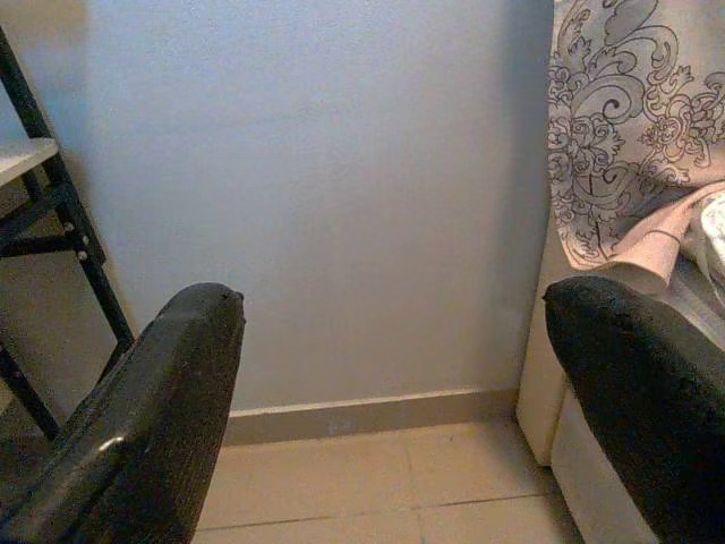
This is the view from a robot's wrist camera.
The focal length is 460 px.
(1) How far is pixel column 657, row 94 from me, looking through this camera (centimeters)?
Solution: Roughly 47.3 centimeters
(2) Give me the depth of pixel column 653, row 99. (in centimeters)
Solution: Roughly 47.4 centimeters
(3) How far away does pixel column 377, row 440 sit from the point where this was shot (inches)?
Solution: Roughly 36.6 inches
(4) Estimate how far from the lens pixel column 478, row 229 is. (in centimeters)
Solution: Roughly 72.6 centimeters
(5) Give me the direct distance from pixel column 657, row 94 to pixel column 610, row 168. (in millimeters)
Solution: Roughly 83 millimeters
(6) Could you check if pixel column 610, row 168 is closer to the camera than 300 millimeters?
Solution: No
